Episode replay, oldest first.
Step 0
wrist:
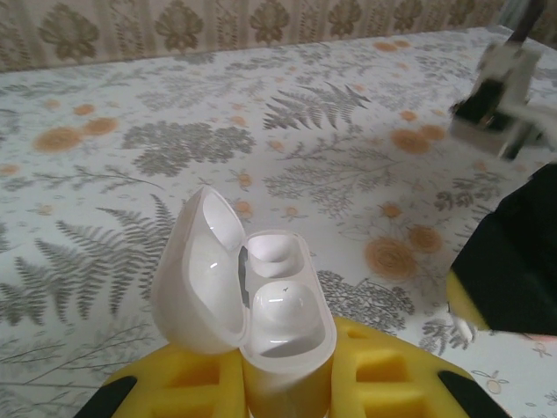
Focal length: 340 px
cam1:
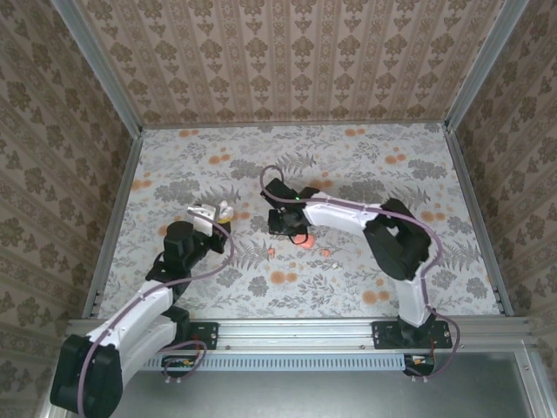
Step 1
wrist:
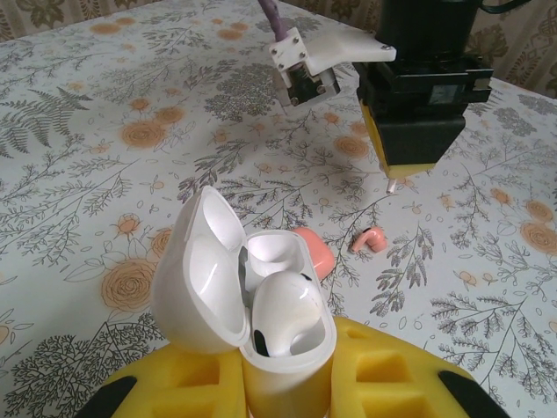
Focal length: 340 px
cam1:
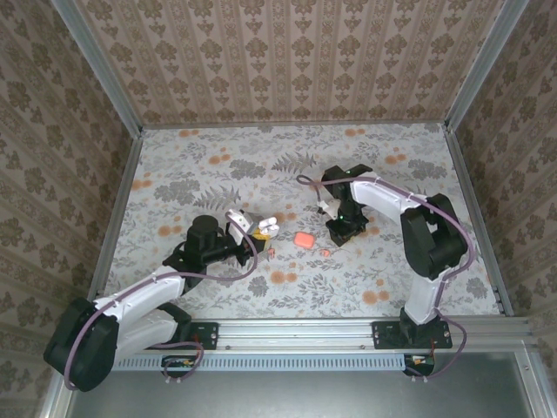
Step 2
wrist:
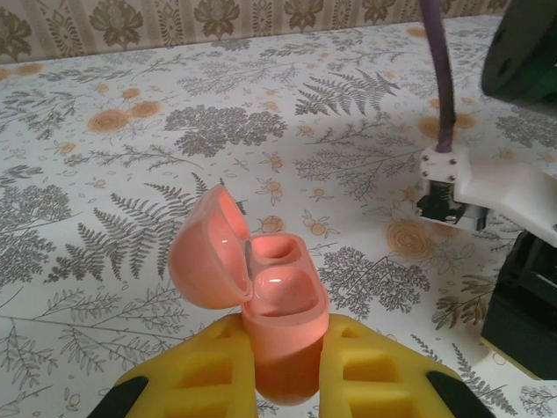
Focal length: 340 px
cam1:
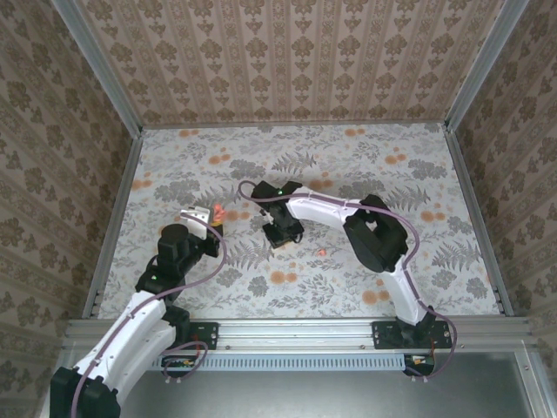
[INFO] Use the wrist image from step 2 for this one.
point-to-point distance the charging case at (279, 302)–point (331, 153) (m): 0.287
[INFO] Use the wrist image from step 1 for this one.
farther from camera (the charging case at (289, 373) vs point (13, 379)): point (13, 379)
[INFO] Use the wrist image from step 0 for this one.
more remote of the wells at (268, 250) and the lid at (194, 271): wells
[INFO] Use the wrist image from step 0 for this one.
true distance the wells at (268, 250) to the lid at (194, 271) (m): 0.042
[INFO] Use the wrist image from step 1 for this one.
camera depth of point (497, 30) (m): 0.568
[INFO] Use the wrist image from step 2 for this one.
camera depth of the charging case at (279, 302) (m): 0.085
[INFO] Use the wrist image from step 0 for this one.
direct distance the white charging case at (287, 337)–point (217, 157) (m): 0.282
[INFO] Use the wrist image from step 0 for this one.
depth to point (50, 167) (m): 0.307
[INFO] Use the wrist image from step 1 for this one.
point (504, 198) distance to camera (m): 0.352
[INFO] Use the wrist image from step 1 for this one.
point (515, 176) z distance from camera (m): 0.381
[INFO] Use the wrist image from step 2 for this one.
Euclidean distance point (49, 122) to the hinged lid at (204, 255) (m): 0.384
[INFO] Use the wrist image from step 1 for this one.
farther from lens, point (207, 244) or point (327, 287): point (327, 287)
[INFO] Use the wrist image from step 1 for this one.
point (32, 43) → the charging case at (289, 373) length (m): 0.554
